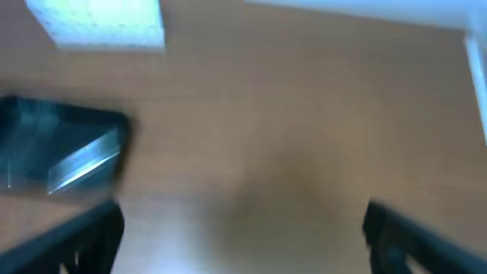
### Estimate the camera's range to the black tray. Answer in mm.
348 mm

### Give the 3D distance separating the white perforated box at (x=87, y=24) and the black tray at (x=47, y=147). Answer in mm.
211 mm

